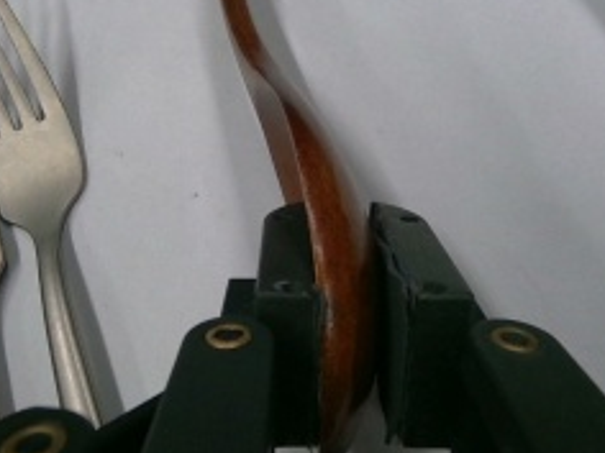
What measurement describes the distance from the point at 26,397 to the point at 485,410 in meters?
0.09

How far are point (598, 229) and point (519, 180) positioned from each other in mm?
18

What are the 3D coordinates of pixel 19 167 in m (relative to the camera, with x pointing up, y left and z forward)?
(0.014, 0.066, 0.127)

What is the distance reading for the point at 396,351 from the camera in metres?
0.08

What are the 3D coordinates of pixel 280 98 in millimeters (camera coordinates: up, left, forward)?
(23, 4, 99)

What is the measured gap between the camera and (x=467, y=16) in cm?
13.3

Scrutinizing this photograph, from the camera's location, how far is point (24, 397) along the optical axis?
0.359 feet

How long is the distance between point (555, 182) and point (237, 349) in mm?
82

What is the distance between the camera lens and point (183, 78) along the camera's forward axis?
0.13 metres

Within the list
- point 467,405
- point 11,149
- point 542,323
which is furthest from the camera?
point 11,149

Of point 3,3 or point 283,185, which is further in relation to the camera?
point 3,3

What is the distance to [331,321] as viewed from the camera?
0.251 ft

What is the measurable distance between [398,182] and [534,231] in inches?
1.13

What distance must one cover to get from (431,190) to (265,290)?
0.06 metres

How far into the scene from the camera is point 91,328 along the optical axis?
4.47 inches

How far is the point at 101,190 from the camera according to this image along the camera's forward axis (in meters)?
0.12

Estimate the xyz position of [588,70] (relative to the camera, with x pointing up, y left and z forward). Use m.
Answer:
(0.035, -0.064, 0.125)

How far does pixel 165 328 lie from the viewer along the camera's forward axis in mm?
112

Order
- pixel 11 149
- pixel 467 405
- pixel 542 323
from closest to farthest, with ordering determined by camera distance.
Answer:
pixel 467 405 < pixel 542 323 < pixel 11 149

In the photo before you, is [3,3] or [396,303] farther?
[3,3]

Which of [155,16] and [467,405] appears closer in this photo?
[467,405]

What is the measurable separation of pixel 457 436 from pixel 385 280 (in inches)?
0.87

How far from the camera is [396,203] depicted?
4.63 inches
